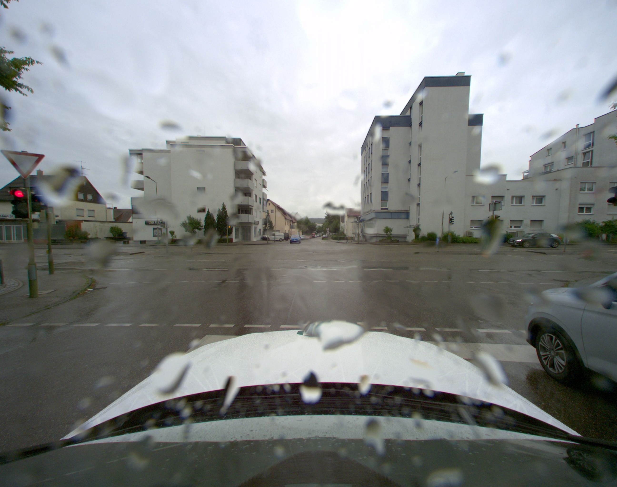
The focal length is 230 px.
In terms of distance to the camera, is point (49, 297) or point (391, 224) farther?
point (391, 224)

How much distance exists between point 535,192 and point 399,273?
33876 mm

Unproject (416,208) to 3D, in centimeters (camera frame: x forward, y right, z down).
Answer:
(3336, 1494, -475)

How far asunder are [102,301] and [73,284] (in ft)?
13.0

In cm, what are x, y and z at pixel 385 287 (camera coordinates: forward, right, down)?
(779, 245, 150)

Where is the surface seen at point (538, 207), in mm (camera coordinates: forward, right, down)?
(31102, 30371, -4637)

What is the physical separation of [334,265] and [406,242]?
20673 mm

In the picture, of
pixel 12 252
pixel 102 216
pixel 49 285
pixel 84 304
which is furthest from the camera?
pixel 102 216

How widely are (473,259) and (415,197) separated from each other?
19845 millimetres

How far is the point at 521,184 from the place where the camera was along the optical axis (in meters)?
31.1

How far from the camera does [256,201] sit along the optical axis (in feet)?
141

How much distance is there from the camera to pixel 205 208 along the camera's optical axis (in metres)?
35.3

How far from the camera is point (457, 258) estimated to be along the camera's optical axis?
53.3 feet

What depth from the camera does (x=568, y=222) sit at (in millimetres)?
30029

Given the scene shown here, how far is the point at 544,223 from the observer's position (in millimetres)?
31340

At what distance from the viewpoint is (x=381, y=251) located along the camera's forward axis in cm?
2118

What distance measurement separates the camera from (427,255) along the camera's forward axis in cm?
1782

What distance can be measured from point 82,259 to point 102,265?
16.6 feet

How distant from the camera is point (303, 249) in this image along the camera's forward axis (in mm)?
23845

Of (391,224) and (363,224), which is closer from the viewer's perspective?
(391,224)

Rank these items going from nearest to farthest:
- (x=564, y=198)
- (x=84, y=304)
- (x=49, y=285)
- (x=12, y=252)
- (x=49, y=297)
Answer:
(x=84, y=304)
(x=49, y=297)
(x=49, y=285)
(x=12, y=252)
(x=564, y=198)

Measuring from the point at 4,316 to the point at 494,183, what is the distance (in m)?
42.0

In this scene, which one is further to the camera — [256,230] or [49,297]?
[256,230]
